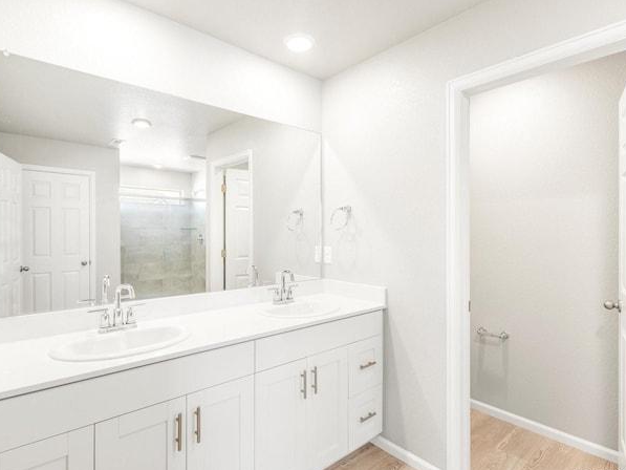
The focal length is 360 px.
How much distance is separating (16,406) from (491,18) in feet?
7.74

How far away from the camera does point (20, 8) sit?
55.7 inches

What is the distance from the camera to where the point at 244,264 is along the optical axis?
2194 millimetres

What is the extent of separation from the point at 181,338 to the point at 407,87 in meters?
1.74

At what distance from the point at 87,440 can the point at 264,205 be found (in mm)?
1509

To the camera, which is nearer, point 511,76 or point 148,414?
point 148,414

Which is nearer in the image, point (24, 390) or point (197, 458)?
point (24, 390)

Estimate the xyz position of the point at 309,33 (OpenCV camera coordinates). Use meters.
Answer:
(-0.02, -1.10, 1.96)

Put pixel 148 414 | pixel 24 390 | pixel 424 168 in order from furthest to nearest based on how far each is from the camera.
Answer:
pixel 424 168 → pixel 148 414 → pixel 24 390

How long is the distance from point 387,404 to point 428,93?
1788 mm

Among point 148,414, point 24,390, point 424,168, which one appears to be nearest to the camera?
point 24,390

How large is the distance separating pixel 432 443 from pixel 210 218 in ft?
5.60

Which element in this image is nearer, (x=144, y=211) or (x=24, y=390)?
(x=24, y=390)

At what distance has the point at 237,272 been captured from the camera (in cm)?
216

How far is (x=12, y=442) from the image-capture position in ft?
3.32

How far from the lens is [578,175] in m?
2.17

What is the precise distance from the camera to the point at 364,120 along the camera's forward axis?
227 cm

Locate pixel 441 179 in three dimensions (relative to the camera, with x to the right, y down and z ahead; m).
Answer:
(0.67, -0.29, 1.88)

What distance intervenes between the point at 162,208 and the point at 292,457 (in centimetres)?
137

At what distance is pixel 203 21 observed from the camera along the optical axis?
1830 mm

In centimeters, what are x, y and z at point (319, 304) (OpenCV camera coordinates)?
(4, 43, 224)

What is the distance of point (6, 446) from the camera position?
1.00m

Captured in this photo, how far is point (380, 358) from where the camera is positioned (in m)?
2.14
